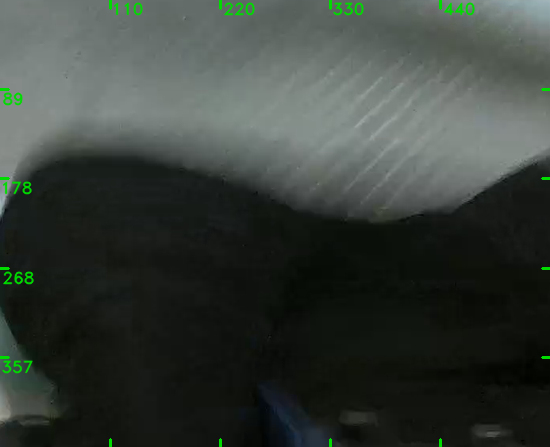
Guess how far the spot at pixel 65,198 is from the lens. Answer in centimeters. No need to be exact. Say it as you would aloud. Sixteen centimetres.
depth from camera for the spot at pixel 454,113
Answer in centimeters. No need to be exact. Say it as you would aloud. Thirty-five centimetres.
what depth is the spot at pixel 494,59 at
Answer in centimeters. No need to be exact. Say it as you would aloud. Thirty-six centimetres.
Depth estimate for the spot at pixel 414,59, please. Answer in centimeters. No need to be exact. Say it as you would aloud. Thirty-five centimetres.
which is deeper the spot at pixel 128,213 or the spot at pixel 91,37 The spot at pixel 91,37.
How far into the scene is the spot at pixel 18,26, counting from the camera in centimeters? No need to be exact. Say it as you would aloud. Thirty centimetres.
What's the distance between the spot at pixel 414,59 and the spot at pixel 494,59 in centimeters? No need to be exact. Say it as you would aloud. Six centimetres.
